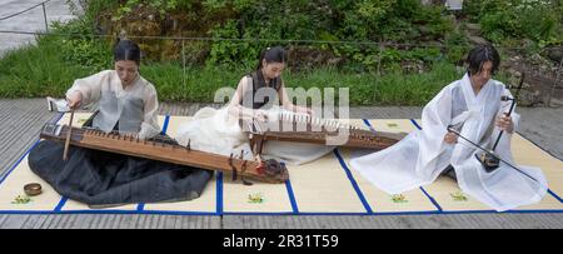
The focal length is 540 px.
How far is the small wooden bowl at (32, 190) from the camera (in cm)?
343.8
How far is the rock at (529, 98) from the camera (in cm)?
610.0
